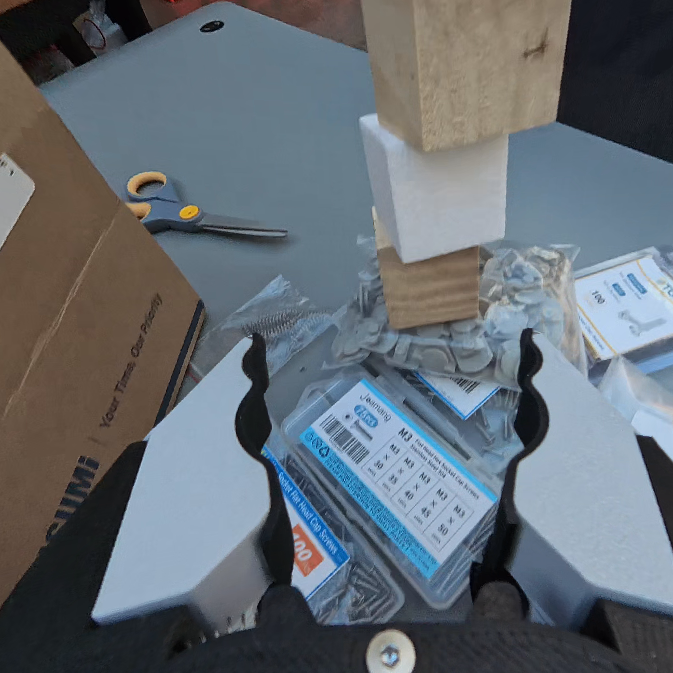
> What depth does the camera see the spot at (646, 300) at? Answer in a sentence.
The picture puts the spot at (646, 300) at a depth of 244 millimetres.
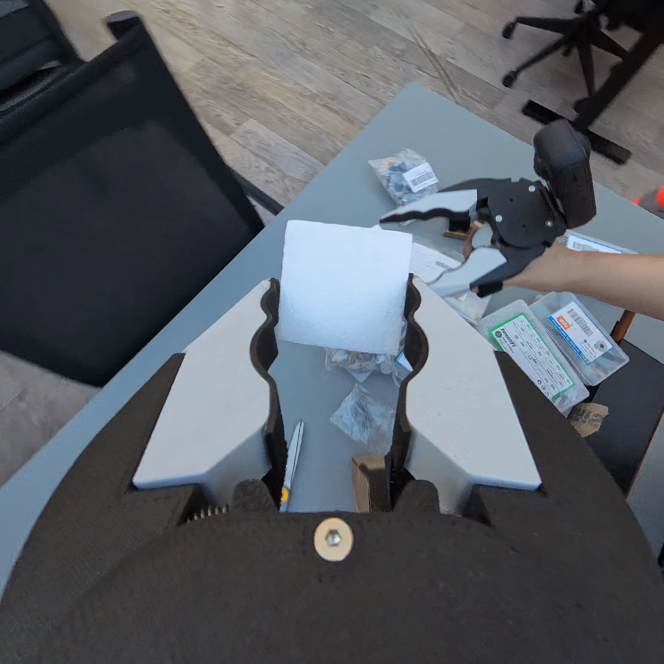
> What depth does the camera see the spot at (73, 328) at? Answer in a sentence.
The picture puts the spot at (73, 328) at a depth of 550 millimetres.
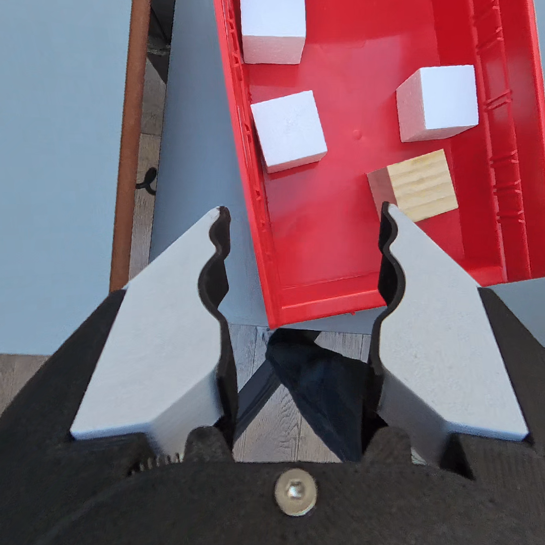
> What depth does the camera see the spot at (79, 274) at? Answer in a sentence.
The picture puts the spot at (79, 274) at a depth of 230 millimetres.
